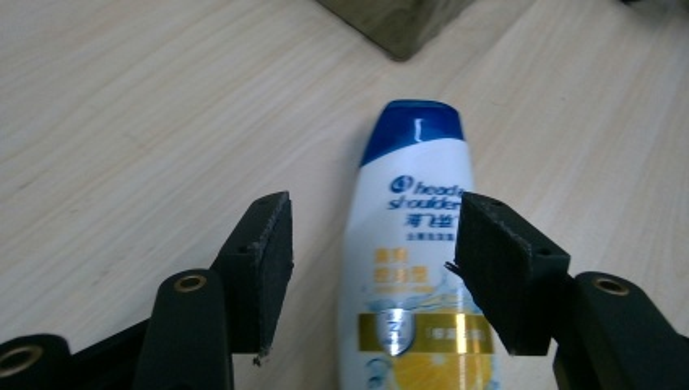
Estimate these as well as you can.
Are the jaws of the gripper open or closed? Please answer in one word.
Open
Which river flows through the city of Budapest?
The Danube
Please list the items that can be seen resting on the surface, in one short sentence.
There is a white and blue shampoo bottle, part of a greyish-brown object, and a small part of a dark object at the top right.
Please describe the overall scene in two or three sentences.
A white Head & Shoulders bottle with a blue cap and yellow label details is on a pale, wood-grained surface. Two black gripper fingers reach in from the left and right in the foreground. Part of a greyish-brown object is visible at the top edge, with a small dark object at the top right.
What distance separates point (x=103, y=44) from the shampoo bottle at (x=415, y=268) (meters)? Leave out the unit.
0.208
